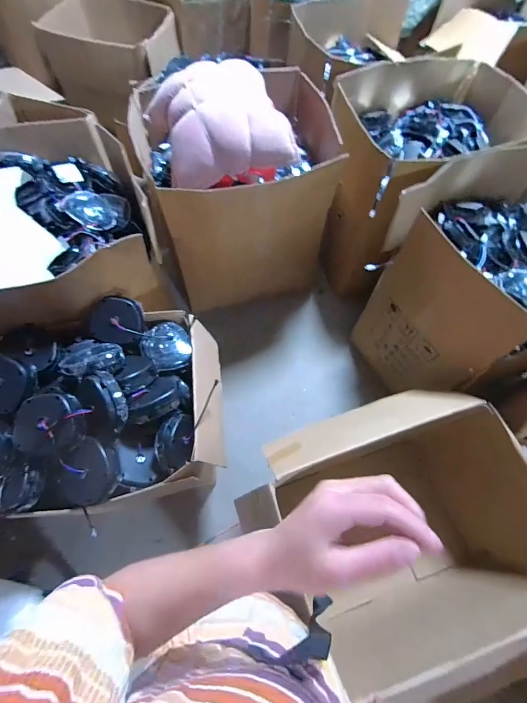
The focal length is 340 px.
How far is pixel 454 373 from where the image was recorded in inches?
42.45

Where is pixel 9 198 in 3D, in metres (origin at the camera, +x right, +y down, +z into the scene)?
(-0.798, -0.480, 1.055)

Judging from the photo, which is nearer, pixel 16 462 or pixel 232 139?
pixel 16 462

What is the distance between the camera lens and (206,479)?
129.2 cm

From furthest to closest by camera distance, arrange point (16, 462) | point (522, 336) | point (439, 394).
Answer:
point (439, 394) > point (522, 336) > point (16, 462)

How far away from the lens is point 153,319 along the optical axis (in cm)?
100.7

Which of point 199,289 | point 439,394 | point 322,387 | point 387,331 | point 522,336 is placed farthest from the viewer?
point 322,387

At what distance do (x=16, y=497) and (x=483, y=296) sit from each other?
126.9 cm

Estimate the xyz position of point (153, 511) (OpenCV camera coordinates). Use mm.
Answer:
(-386, 561, 1178)

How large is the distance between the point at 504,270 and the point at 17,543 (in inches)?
69.26

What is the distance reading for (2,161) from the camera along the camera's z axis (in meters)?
1.030

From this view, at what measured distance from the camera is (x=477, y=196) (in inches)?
45.11

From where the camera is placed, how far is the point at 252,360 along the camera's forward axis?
1699 mm

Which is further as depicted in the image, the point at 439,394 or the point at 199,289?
the point at 199,289

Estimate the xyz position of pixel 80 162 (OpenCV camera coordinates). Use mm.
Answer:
(-619, -639, 1135)

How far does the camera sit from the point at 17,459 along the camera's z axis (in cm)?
77.4

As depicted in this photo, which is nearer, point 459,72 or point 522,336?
point 522,336

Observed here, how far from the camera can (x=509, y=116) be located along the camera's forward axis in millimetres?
1289

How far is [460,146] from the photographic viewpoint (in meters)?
1.314

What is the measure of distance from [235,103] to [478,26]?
1843 mm

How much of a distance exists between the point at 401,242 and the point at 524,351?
0.483 m

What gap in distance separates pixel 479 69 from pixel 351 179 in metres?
0.657

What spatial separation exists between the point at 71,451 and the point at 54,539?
530 millimetres
